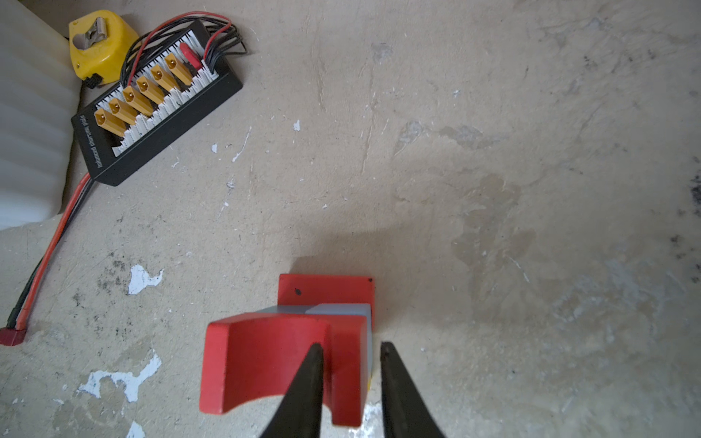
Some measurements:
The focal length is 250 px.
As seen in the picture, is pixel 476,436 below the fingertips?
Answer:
Yes
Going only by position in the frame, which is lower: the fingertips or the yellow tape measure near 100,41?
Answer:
The fingertips
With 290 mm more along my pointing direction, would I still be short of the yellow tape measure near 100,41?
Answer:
No
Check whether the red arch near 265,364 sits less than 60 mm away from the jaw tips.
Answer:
Yes
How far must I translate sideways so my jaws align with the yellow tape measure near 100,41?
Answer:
219 mm left
